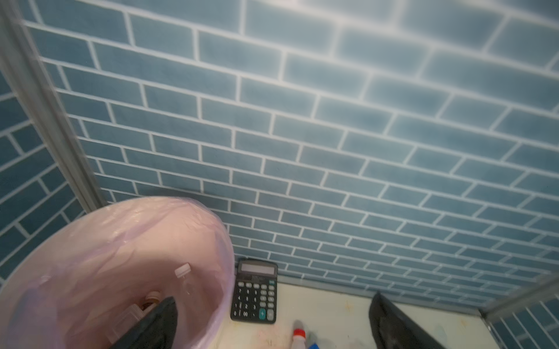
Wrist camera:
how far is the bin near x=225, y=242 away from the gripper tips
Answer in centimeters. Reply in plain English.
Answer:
The Euclidean distance from the gripper fingertips to the bin near x=225, y=242 is 23.6cm.
